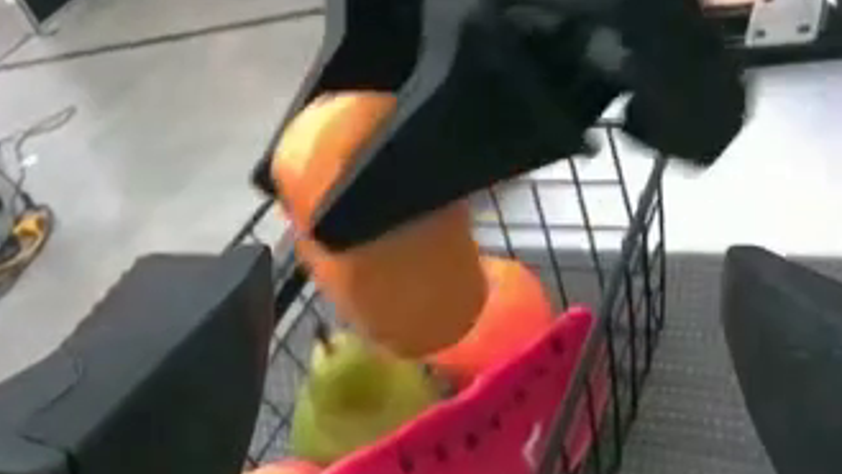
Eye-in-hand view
In this photo, is the green pear at column 369, row 388 on the left or the right side of the gripper? Left.
Is a 300 millimetres forward movement of the gripper going to undershoot the green pear at column 369, row 388 with the fingertips? Yes or no? No.
robot gripper, avoid the green pear at column 369, row 388: which vertical image direction? Up.
